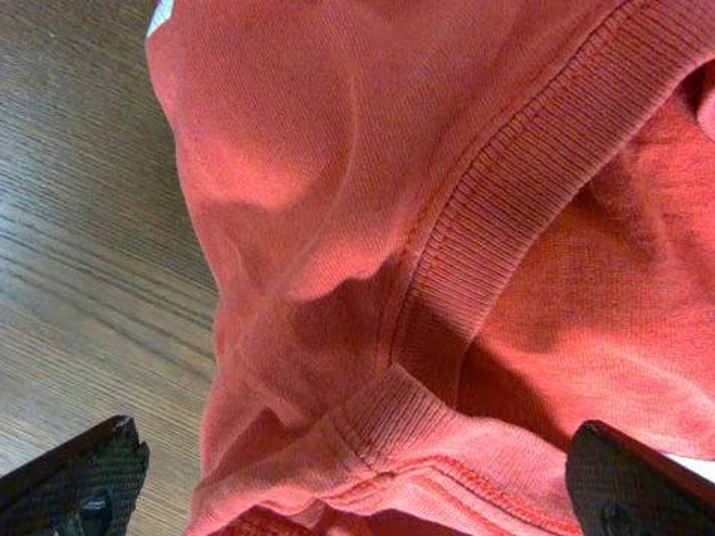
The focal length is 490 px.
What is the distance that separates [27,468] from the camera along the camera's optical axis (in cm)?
6.9

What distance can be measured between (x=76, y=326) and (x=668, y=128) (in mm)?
211

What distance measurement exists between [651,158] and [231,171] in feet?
0.349

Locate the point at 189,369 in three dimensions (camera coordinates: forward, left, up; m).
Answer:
(0.194, 0.068, -0.041)

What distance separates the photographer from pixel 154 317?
18.8 cm

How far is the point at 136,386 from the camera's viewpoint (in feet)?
0.651

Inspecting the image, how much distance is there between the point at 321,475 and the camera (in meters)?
0.108

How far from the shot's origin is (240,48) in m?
0.118

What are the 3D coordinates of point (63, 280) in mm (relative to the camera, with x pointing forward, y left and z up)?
(187, 115, -5)

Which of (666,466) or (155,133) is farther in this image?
(155,133)

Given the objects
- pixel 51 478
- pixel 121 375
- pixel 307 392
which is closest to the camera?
pixel 51 478

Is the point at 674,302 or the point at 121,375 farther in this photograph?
the point at 121,375

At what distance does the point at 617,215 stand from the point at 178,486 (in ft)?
0.667

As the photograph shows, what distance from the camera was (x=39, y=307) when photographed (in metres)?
0.191

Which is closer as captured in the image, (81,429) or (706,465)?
(706,465)

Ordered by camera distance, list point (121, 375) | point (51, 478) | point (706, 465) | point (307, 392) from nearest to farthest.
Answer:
point (51, 478)
point (307, 392)
point (706, 465)
point (121, 375)

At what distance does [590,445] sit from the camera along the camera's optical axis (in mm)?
88

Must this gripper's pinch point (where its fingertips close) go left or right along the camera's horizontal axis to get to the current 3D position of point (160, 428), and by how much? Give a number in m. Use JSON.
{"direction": "left", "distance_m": 0.083}

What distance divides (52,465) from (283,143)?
8.1 cm

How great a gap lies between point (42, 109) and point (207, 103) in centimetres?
8.7

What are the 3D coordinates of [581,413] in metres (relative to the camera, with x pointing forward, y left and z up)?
(0.131, -0.061, -0.039)

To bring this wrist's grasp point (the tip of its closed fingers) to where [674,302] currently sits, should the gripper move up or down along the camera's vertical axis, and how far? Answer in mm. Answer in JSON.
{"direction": "up", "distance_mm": 26}

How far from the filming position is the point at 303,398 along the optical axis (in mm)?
116

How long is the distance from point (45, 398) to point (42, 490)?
168 millimetres

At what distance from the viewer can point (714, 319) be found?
12.3 cm

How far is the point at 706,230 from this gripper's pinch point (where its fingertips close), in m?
0.103

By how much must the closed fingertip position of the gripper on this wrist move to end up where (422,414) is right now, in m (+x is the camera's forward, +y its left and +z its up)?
(0.008, -0.015, 0.003)
